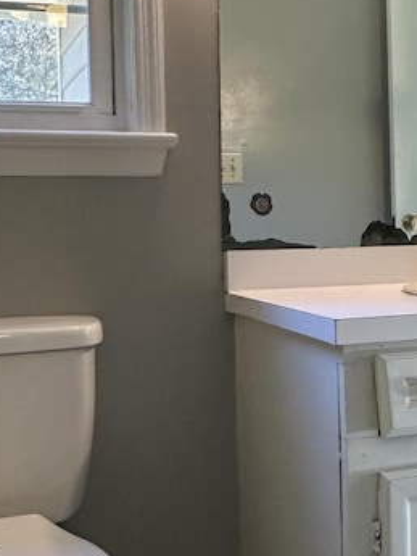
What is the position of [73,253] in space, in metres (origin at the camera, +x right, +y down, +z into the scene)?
(-0.26, -0.05, 1.71)

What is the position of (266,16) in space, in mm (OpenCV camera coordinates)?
(122, -551, 1777)

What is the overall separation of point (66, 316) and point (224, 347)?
0.33 m

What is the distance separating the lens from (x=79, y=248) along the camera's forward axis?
1.72m

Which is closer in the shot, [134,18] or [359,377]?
[359,377]

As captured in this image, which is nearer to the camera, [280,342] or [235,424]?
[280,342]

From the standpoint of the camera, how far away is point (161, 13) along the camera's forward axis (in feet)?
5.58

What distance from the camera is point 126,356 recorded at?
69.0 inches

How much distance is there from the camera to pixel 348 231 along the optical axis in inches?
73.0

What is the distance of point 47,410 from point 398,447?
617 millimetres

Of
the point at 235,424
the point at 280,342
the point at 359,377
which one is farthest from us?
the point at 235,424

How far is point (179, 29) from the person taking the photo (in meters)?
1.73

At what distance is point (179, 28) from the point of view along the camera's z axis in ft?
5.69

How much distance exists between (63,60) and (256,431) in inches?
32.5

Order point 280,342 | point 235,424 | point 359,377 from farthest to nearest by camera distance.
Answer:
point 235,424 > point 280,342 > point 359,377

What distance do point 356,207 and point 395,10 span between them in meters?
0.46

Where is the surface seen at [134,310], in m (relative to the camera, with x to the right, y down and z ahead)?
(-0.14, 0.06, 1.75)

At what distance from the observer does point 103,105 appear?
1749mm

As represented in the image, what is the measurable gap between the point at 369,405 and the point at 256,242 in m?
0.59

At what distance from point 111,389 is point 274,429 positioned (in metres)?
0.35

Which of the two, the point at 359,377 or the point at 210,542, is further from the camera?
the point at 210,542

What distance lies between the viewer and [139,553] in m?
1.79

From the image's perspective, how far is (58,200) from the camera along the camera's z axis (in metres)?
1.70
